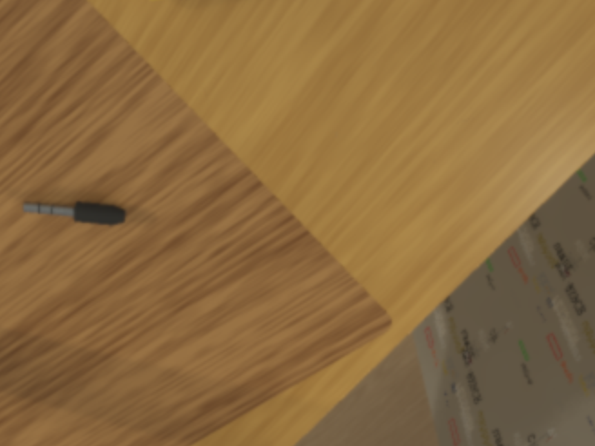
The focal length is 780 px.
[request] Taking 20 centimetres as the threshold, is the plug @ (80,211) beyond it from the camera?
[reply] Yes.
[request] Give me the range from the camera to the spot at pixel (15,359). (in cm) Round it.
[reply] 52 centimetres.
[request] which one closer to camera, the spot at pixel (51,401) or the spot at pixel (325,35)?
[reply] The spot at pixel (325,35).
